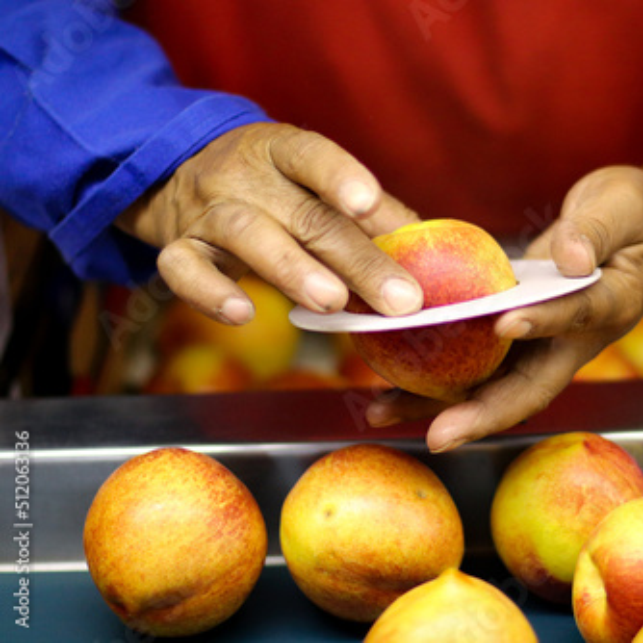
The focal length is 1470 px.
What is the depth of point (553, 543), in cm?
55.8
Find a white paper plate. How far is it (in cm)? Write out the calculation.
Position in the image: (522, 295)
Opposite edges: (291, 322), (599, 276)
Span in the image = √((599 - 291)² + (322 - 276)²) = 311 px
Actual span ≈ 11.6 cm
Distance from the camera = focal length × actual span / span in the image = 1470 × 11.6 / 311 = 54.8 cm
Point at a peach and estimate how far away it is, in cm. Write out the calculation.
Position in the image: (368, 530)
Opposite edges: (287, 565), (449, 495)
Span in the image = √((449 - 287)² + (565 - 495)²) = 176 px
Actual span ≈ 6.5 cm
Distance from the camera = focal length × actual span / span in the image = 1470 × 6.5 / 176 = 54.3 cm
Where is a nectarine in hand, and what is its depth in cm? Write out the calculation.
Position in the image: (441, 283)
Opposite edges: (424, 395), (457, 222)
Span in the image = √((457 - 424)² + (395 - 222)²) = 176 px
Actual span ≈ 6.8 cm
Distance from the camera = focal length × actual span / span in the image = 1470 × 6.8 / 176 = 56.8 cm
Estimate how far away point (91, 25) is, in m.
0.720
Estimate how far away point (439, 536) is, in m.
0.549
